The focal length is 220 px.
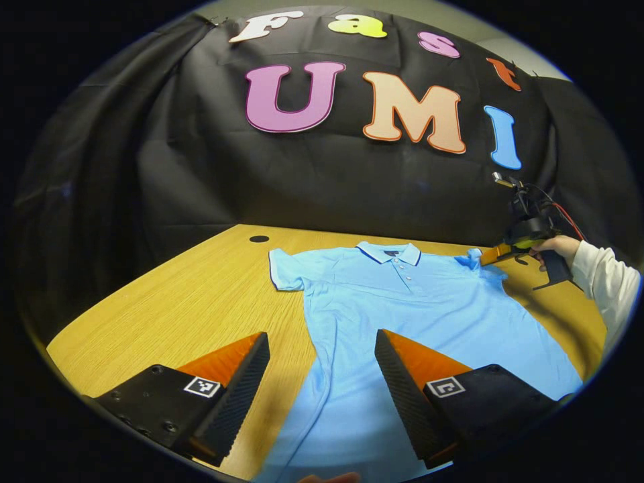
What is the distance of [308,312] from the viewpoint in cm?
27.3

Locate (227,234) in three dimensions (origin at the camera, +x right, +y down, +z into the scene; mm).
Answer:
(-278, -24, 586)

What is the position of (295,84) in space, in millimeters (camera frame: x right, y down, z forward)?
(-81, -531, 470)

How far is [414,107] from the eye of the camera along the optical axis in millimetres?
472

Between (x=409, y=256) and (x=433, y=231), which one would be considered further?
(x=433, y=231)

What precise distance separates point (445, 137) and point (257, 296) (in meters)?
0.677

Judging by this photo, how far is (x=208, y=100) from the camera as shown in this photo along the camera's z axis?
1.610 feet

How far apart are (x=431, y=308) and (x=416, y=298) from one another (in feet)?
0.115

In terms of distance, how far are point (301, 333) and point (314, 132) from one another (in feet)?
1.857

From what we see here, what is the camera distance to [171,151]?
551 millimetres

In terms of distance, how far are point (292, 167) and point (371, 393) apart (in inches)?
23.93

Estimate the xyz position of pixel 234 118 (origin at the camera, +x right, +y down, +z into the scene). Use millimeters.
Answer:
(-272, -435, 523)

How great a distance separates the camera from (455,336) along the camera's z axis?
21.2 centimetres

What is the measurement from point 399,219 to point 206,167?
0.639 meters

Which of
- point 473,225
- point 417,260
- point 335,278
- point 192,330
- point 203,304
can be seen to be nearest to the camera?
point 192,330

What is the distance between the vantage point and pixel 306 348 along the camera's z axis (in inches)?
8.23

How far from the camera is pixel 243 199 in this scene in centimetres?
62.9

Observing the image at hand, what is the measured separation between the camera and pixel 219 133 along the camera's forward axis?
543mm

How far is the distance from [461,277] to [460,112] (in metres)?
0.572

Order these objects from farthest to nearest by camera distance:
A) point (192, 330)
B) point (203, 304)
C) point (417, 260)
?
point (417, 260) > point (203, 304) > point (192, 330)

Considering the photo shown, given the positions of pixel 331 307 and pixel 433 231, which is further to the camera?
pixel 433 231

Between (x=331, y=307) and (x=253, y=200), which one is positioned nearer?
(x=331, y=307)

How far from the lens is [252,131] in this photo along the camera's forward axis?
544mm
